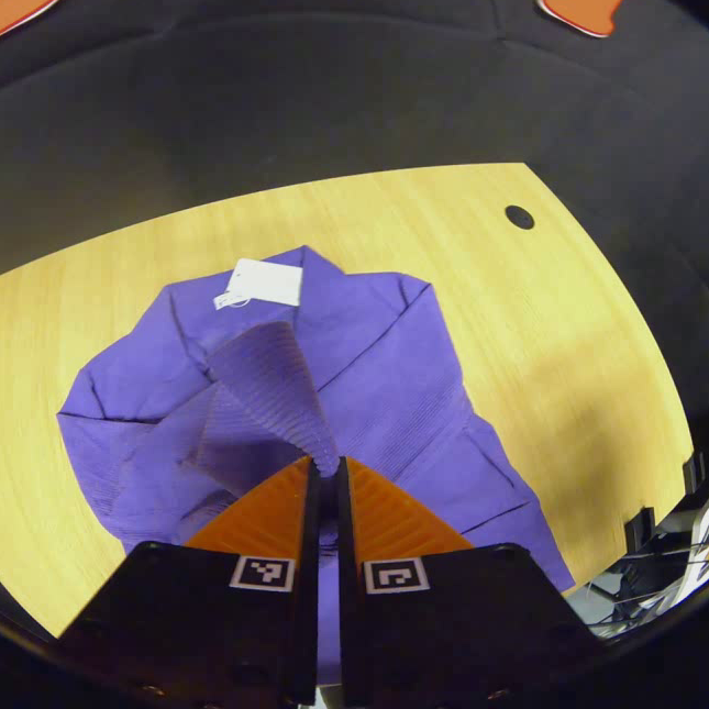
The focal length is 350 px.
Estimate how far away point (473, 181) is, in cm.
51.3
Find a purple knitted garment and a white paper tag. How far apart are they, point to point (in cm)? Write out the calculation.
Purple knitted garment: at (385, 379), depth ~ 36.7 cm
White paper tag: at (261, 283), depth ~ 41.9 cm
Difference across the image ~ 18.9 cm
Depth difference = 41.9 - 36.7 = 5.2 cm
Distance = sqrt(difference across the image**2 + depth difference**2) = sqrt(18.9**2 + 5.2**2) = 19.6 cm
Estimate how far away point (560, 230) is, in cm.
48.4
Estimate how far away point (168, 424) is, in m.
0.288
